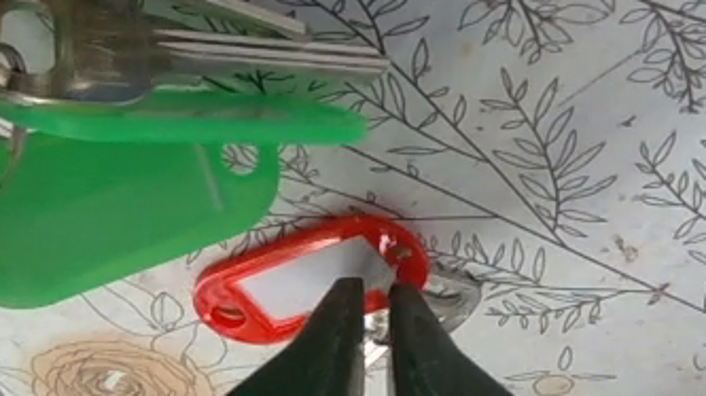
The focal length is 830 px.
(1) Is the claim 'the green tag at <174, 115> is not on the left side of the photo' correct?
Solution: no
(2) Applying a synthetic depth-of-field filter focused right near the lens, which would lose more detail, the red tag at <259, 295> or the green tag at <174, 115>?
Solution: the red tag
